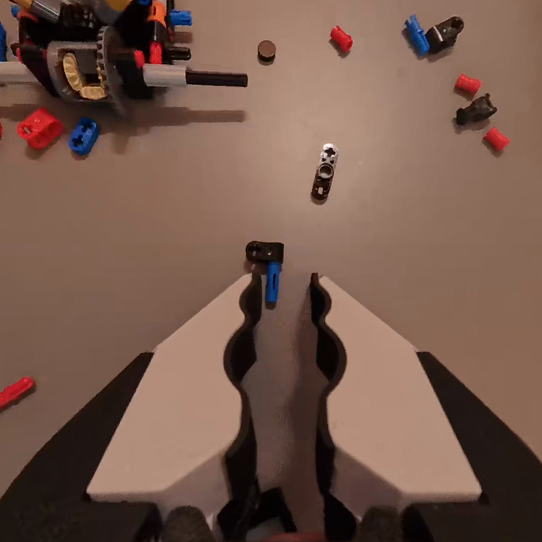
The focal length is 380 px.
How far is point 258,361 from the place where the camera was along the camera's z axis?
150 millimetres

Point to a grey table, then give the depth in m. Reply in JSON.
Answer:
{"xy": [372, 279], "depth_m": 0.158}

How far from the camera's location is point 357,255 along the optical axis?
16.0 centimetres

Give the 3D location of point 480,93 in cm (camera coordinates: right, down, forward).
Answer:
(9.5, -7.8, 17.6)

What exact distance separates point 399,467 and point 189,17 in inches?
7.36

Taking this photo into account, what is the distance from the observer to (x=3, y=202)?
16.3cm

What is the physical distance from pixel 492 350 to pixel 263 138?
0.436ft

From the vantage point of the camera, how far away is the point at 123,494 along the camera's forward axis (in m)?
0.060

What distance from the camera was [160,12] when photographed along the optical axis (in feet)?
0.535

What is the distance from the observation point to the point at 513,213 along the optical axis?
0.164 metres

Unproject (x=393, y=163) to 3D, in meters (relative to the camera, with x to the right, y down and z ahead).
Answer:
(0.054, -0.045, 0.169)

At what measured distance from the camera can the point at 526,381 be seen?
0.148m

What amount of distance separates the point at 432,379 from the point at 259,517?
9.7 cm

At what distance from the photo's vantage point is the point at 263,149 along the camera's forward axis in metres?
0.170
